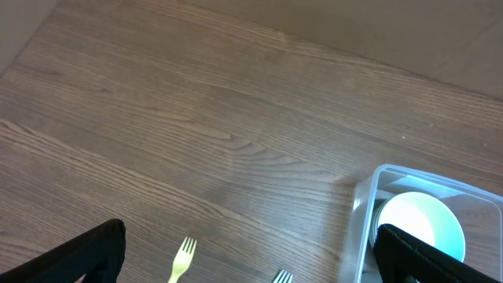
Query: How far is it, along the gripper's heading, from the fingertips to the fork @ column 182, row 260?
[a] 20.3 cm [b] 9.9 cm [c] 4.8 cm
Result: [a] 20.3 cm
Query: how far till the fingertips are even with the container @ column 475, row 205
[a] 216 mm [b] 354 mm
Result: [a] 216 mm
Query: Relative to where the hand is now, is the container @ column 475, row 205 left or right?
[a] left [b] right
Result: [b] right
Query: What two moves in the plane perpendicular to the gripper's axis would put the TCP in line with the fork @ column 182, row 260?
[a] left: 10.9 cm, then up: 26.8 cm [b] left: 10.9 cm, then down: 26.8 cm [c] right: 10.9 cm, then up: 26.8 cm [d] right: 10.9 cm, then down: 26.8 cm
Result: [b] left: 10.9 cm, then down: 26.8 cm
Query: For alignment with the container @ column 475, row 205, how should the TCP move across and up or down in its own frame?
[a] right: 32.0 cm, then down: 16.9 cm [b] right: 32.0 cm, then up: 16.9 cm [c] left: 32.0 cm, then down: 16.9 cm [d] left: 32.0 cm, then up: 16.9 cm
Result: [a] right: 32.0 cm, then down: 16.9 cm
